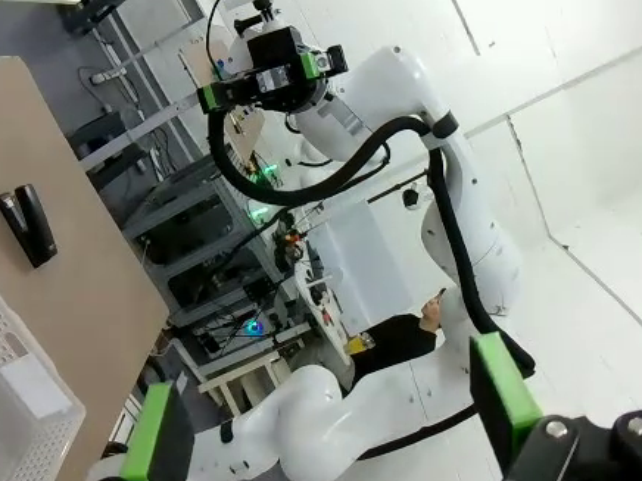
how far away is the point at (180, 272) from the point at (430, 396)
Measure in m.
2.0 m
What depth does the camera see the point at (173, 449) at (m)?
0.1 m
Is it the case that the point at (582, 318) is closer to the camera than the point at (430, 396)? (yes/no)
No
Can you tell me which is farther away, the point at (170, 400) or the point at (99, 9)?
The point at (99, 9)
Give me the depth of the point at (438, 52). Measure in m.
3.4 m
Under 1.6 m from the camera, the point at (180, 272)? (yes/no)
No
